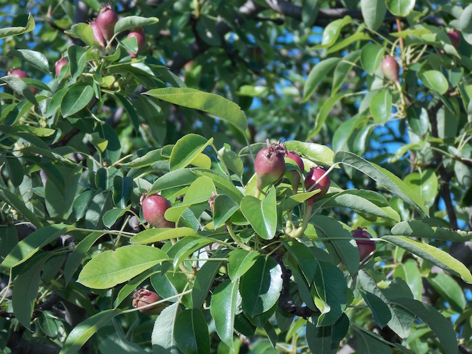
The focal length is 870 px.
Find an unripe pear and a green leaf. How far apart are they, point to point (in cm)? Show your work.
Unripe pear: at (270, 164), depth ≈ 63.0 cm
Green leaf: at (203, 104), depth ≈ 62.6 cm
Offset in the image plane ≈ 6.5 cm
Depth offset = 63.0 - 62.6 = 0.4 cm
Distance = √(offset in the image plane² + depth offset²) = √(6.5² + 0.4²) = 6.5 cm
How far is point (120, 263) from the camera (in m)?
0.631
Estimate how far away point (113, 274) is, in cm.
63.0
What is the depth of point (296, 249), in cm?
63.6
